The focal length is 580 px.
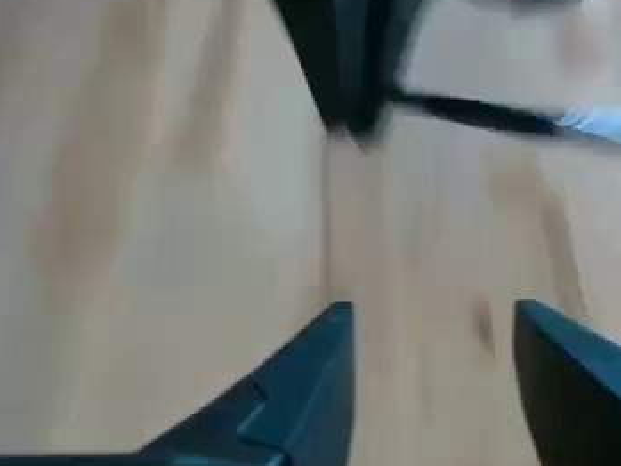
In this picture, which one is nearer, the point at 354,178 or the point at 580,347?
the point at 580,347

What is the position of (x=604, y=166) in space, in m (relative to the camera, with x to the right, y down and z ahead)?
(0.155, -0.035, 0.288)

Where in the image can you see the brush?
(554, 118)

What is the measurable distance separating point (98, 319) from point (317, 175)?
4.76 inches

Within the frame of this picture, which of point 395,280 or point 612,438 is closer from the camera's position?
point 612,438

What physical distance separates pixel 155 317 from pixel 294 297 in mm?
60

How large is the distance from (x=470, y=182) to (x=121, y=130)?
0.186 metres

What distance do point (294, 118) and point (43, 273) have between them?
0.144 metres

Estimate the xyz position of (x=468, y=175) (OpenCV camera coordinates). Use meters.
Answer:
(0.082, -0.030, 0.291)

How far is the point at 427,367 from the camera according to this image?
0.240 meters

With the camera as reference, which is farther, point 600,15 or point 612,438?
point 600,15

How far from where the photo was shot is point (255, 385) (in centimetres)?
7.2

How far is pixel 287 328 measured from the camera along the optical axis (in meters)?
0.256

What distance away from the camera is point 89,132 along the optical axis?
324mm

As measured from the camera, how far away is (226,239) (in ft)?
0.926

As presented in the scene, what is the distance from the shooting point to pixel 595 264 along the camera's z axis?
25.8 centimetres

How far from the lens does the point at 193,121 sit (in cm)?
32.4

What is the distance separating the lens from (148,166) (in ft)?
1.016
